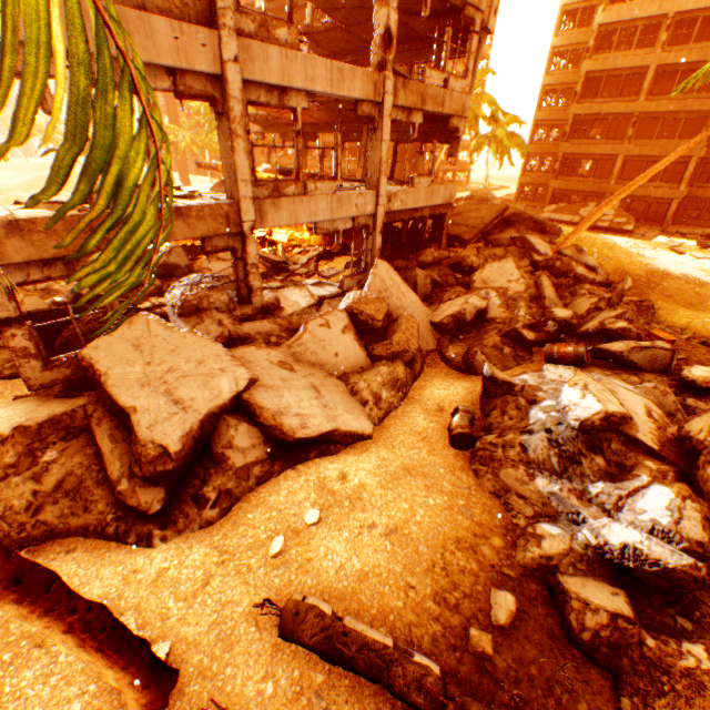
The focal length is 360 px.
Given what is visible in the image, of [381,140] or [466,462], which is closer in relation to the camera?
[466,462]

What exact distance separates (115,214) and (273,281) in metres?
11.8

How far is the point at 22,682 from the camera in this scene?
13.7ft

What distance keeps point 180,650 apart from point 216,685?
2.06 feet

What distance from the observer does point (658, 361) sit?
344 inches

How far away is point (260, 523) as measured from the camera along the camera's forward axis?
18.7 ft

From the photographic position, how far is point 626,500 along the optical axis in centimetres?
569

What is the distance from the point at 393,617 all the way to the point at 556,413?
15.0 ft

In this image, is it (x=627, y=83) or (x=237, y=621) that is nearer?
(x=237, y=621)

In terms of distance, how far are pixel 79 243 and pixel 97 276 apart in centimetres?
649

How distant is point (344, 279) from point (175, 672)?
10.2 metres

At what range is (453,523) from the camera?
5820mm

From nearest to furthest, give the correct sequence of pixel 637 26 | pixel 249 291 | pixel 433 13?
1. pixel 249 291
2. pixel 433 13
3. pixel 637 26

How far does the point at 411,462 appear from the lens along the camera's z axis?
6918 millimetres

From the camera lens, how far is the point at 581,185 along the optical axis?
3294 cm

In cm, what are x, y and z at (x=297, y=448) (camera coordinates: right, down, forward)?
(-110, 180, 682)

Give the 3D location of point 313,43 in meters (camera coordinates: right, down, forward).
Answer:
(-1.93, -14.46, 16.50)

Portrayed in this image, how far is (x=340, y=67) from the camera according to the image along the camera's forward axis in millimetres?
8898

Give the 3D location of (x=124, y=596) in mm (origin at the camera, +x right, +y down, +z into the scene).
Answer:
(-3181, 3335, 4906)

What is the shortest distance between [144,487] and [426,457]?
16.3 feet

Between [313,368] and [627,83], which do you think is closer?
[313,368]

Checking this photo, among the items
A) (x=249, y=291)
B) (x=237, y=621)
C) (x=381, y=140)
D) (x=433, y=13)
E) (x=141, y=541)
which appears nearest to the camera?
(x=237, y=621)

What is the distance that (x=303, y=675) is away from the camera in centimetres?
413
